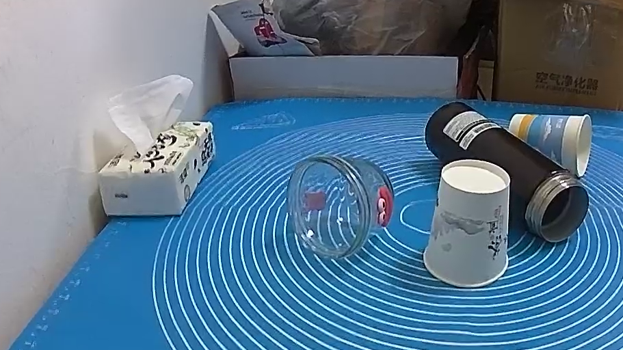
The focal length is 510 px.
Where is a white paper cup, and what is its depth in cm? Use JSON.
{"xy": [470, 230], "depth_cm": 36.0}
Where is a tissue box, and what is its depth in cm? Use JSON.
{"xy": [154, 183], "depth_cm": 46.0}
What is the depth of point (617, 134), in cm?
63.8
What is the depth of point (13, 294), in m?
0.354
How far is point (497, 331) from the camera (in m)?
0.341
